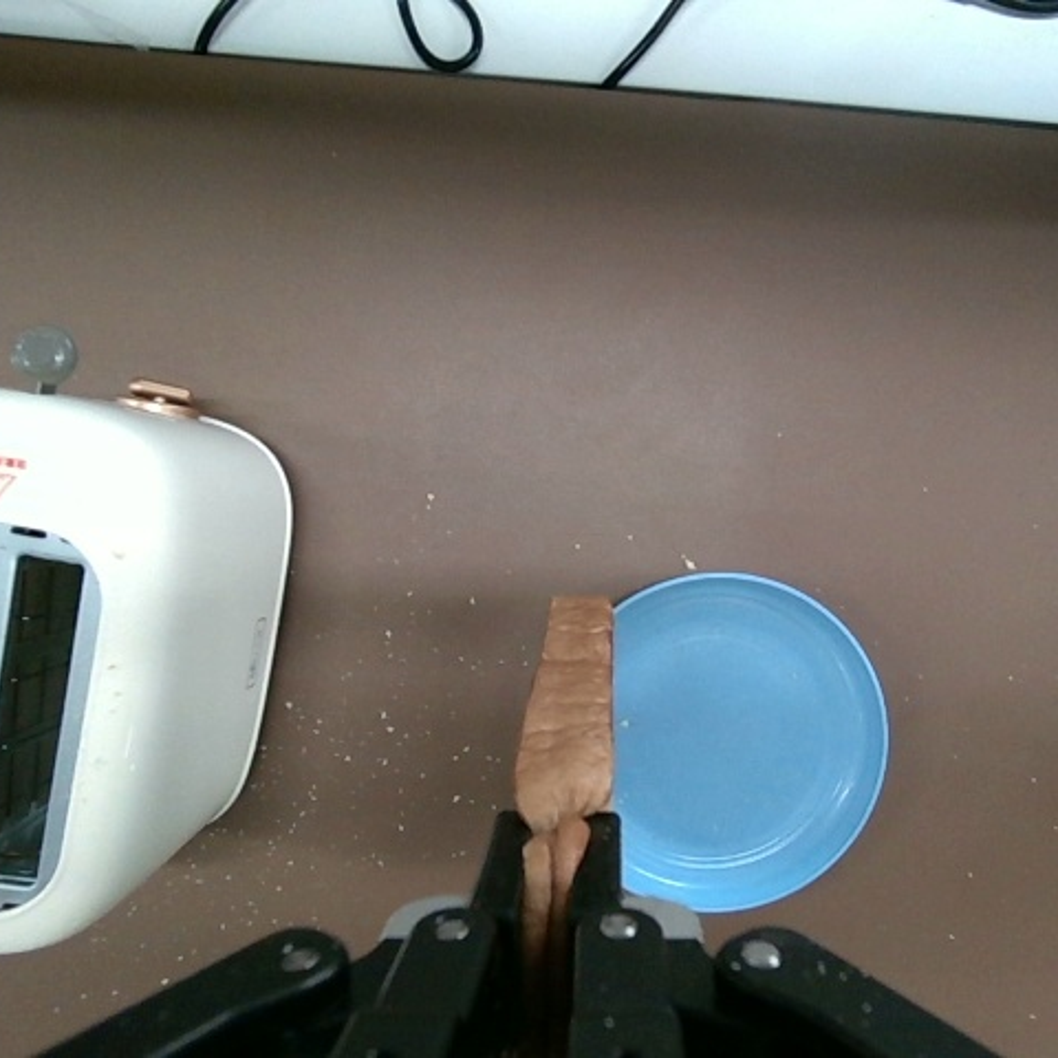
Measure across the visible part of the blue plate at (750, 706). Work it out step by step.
Real span ≈ 19.5 cm
Opposite edges: (751, 576), (751, 907)
Span in pixels = 907 − 576 = 331 px
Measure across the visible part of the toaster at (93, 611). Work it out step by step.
Real span ≈ 20.7 cm
Opposite edges: (93, 400), (93, 920)
Span in pixels = 920 − 400 = 520 px
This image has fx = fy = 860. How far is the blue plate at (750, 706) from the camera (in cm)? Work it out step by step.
Depth = focal length × real span ÷ span in pixels = 860 × 19.5 ÷ 331 = 50.7 cm
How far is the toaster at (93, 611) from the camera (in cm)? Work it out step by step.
Depth = focal length × real span ÷ span in pixels = 860 × 20.7 ÷ 520 = 34.2 cm
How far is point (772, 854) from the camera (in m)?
0.51
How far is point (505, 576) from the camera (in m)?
0.50
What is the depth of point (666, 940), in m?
0.12
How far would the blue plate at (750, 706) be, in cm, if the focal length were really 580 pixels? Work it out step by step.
Depth = focal length × real span ÷ span in pixels = 580 × 19.5 ÷ 331 = 34.2 cm
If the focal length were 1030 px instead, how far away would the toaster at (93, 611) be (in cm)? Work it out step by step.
Depth = focal length × real span ÷ span in pixels = 1030 × 20.7 ÷ 520 = 41.0 cm
